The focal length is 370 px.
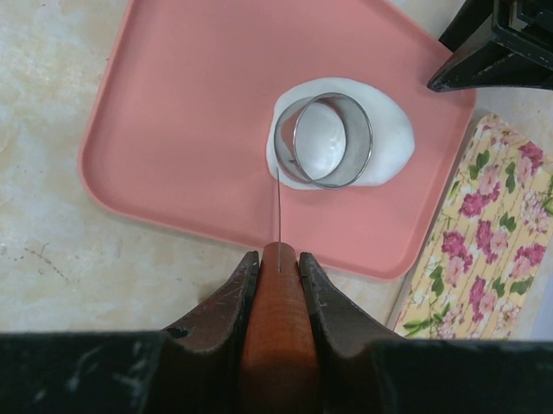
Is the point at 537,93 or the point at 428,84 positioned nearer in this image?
the point at 428,84

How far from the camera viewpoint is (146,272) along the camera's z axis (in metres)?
0.274

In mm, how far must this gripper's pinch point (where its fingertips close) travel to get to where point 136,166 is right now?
150

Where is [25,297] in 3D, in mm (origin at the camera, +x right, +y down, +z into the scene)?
(-161, 59, 245)

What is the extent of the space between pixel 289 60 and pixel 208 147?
3.56 inches

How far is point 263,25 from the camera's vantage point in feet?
0.883

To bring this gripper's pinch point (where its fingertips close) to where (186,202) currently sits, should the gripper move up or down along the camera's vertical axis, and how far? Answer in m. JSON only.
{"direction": "up", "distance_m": 0.025}

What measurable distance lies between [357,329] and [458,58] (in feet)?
0.910

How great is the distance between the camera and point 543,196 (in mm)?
458

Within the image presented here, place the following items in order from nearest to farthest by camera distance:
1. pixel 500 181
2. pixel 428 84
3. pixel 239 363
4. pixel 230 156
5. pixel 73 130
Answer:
pixel 239 363 < pixel 73 130 < pixel 230 156 < pixel 428 84 < pixel 500 181

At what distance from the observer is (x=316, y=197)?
0.318 metres

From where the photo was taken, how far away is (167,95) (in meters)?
0.253

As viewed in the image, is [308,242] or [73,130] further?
[308,242]

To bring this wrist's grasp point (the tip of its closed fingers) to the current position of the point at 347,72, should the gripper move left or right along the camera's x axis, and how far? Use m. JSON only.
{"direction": "right", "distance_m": 0.056}

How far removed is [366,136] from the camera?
290 mm

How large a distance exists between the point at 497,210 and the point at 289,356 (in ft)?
1.428

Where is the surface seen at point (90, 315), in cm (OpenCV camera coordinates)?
(-13.0, 7.6, 26.4)

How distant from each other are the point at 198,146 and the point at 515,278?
1.445 feet

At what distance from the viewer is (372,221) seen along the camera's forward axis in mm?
350

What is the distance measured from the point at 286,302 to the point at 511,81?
0.929ft

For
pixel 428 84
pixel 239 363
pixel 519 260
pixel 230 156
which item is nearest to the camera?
pixel 239 363

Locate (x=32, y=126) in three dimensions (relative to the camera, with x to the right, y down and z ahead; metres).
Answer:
(-0.145, -0.048, 0.227)

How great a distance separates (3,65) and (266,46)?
6.37 inches

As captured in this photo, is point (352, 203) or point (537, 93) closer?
point (352, 203)

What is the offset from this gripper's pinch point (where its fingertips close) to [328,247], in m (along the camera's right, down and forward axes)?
(0.045, 0.015, 0.186)

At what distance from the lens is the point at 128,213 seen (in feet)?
0.848

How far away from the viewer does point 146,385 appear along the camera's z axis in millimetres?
34
